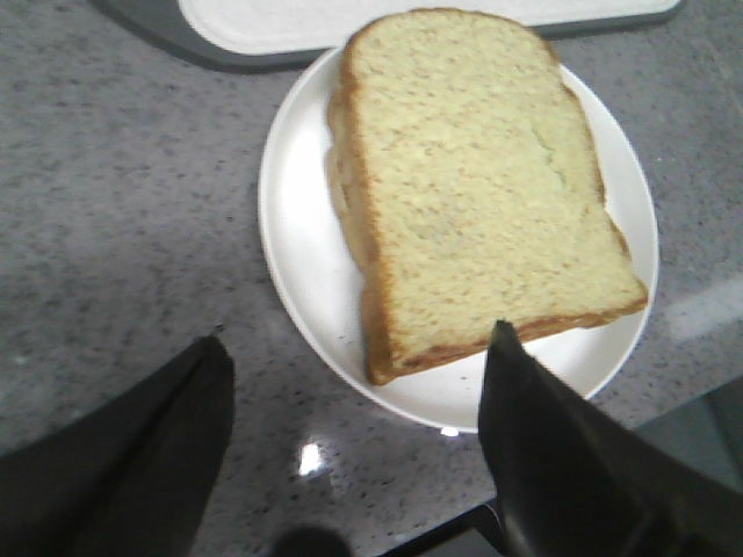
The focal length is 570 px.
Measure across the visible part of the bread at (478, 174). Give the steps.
Real span ≈ 11.4 cm
Endpoints: (338, 213), (593, 144)
Span in the image = √((593 − 338)² + (213 − 144)²) = 264 px
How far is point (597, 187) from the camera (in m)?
0.241
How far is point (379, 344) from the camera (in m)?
0.206
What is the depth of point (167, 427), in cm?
8.4
